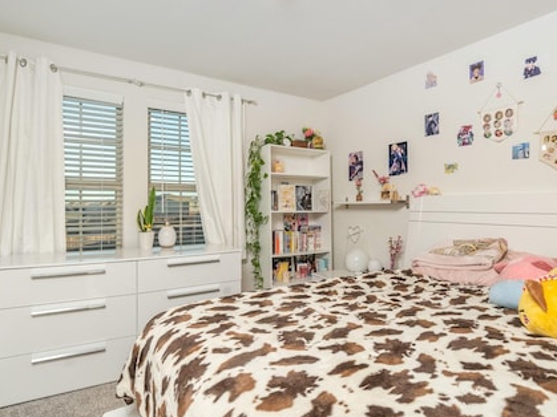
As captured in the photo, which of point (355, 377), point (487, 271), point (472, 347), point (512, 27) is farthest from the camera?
point (512, 27)

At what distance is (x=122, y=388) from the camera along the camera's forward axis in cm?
155

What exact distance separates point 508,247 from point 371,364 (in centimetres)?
180

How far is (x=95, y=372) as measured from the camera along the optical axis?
7.90 feet

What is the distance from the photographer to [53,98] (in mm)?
2771

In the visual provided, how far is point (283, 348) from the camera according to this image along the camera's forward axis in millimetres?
1167

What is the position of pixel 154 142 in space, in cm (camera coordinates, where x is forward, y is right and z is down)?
(326, -108, -58)

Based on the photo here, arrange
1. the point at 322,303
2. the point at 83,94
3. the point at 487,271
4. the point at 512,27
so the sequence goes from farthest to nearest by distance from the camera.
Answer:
the point at 83,94
the point at 512,27
the point at 487,271
the point at 322,303

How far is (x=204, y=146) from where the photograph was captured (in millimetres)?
3310

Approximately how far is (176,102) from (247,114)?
722mm

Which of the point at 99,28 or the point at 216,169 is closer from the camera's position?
the point at 99,28

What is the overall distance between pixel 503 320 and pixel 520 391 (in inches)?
25.1

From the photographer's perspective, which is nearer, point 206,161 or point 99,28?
point 99,28

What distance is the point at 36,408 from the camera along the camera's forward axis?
215cm

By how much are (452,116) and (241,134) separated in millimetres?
1874

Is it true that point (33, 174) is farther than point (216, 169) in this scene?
No

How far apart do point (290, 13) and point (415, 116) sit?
142 centimetres

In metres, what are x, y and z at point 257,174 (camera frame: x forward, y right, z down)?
(3.56, -0.20, -0.33)

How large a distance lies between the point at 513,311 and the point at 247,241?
2467 mm

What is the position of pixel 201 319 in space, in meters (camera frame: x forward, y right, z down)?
(1.49, -0.31, 0.46)

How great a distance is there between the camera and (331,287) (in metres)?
2.01

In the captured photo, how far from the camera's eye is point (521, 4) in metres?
2.18

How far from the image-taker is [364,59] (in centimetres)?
302
